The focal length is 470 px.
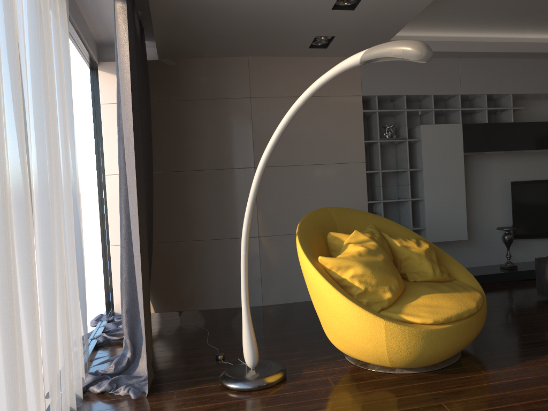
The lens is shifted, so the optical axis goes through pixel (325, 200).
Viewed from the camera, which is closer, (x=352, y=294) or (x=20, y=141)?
(x=20, y=141)

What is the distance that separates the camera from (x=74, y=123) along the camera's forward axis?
288 cm

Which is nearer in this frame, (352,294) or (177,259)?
(352,294)

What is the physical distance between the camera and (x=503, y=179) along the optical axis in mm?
5727

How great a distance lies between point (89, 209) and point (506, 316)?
3.57 meters

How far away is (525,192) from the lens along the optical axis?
5644 millimetres

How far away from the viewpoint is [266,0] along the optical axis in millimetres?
3348

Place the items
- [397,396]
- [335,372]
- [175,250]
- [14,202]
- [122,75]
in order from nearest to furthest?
[14,202] < [397,396] < [122,75] < [335,372] < [175,250]

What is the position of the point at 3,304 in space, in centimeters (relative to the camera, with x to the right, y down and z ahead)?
(-110, 35, 161)

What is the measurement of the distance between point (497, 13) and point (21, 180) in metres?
4.12

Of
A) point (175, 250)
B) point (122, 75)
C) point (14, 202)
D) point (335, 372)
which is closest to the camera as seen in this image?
point (14, 202)

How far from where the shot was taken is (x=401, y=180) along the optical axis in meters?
5.26

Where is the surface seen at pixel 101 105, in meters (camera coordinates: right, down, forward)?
(-2.20, -0.94, 4.61)

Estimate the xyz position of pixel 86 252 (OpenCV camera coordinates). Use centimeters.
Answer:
(-185, 40, 364)

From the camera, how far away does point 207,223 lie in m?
4.69

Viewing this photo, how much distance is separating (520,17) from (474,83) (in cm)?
85

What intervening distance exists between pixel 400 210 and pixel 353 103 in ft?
4.36

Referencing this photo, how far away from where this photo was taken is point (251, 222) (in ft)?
15.5

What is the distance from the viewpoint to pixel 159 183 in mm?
4659

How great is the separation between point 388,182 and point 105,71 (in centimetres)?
316

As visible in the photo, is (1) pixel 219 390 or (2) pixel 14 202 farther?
(1) pixel 219 390

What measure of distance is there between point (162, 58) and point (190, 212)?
153 cm

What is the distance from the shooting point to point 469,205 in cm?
563
